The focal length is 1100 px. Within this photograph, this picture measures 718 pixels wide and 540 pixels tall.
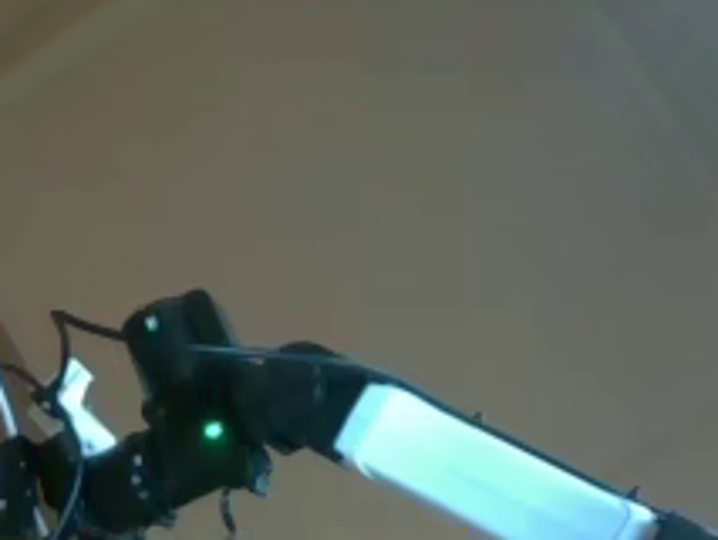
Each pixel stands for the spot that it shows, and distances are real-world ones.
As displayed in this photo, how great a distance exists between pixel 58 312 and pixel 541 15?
1.732 feet

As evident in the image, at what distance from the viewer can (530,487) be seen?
0.627 metres

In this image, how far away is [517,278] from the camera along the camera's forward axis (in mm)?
1064

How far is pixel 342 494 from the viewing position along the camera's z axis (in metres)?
1.074

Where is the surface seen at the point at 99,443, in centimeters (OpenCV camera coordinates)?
(-17.3, 11.5, 70.7)

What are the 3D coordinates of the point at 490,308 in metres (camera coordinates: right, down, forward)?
(0.117, 0.038, 1.064)

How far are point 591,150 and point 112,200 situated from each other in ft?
1.465

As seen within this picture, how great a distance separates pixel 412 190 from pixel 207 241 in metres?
0.199

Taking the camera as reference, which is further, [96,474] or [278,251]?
[278,251]

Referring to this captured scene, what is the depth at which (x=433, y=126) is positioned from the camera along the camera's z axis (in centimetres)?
105.9

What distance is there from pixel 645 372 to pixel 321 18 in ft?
1.455

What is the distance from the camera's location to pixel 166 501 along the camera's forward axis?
677mm

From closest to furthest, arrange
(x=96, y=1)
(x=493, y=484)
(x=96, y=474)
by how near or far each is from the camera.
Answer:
(x=493, y=484) < (x=96, y=474) < (x=96, y=1)

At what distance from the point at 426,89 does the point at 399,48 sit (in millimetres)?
45

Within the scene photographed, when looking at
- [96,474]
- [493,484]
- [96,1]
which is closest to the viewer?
[493,484]

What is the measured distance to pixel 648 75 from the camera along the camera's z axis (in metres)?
1.063

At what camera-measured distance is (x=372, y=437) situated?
64.6 centimetres

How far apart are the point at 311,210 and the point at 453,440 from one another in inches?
18.00

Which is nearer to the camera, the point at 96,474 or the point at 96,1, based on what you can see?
the point at 96,474

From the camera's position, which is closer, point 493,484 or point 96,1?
point 493,484

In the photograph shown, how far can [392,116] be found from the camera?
41.69 inches

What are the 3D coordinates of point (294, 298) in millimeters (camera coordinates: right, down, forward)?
(-64, 28, 1062)

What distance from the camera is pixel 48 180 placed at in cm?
106.1
